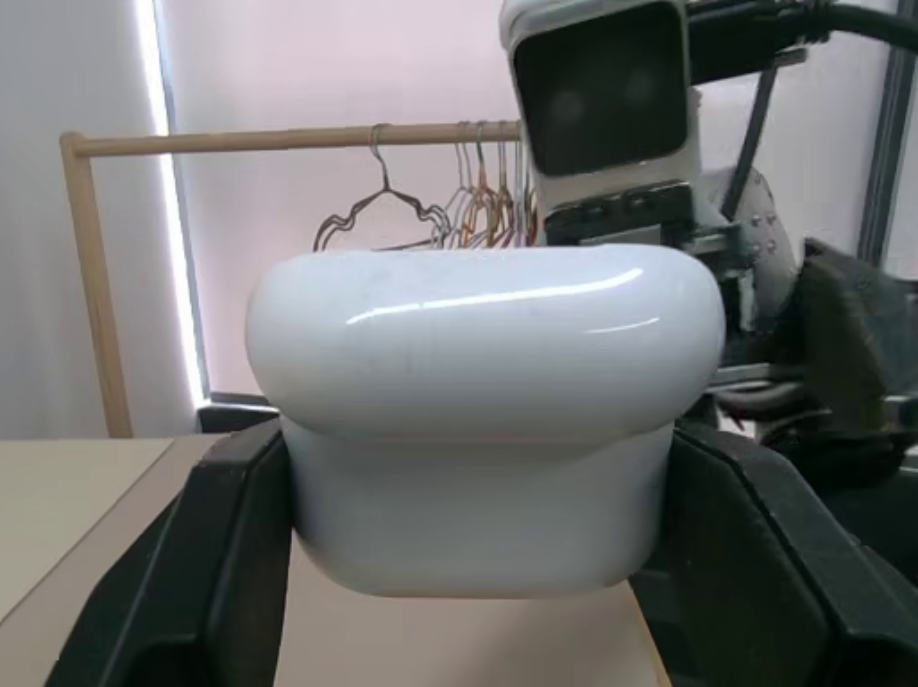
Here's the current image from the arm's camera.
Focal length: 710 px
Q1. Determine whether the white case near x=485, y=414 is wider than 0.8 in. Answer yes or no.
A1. Yes

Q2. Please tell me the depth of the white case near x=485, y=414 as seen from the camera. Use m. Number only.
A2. 0.08

